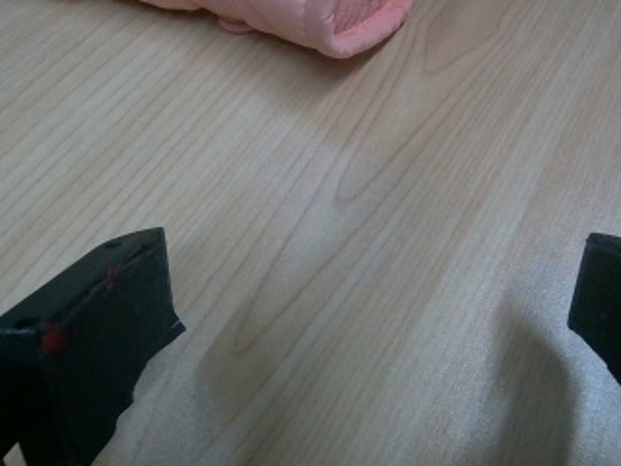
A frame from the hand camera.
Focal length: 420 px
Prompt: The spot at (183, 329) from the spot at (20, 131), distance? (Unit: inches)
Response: 3.9 inches

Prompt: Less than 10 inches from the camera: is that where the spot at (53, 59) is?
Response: yes

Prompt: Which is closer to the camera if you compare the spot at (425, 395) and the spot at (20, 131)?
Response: the spot at (425, 395)

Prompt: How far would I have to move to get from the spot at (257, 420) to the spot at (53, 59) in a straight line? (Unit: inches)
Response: 6.1 inches

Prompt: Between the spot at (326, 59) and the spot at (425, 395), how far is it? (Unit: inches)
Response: 4.5 inches

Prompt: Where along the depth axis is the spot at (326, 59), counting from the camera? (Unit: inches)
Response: 5.9 inches

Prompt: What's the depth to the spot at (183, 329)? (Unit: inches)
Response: 4.3 inches

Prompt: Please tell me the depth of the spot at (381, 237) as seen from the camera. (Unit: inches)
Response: 4.5 inches

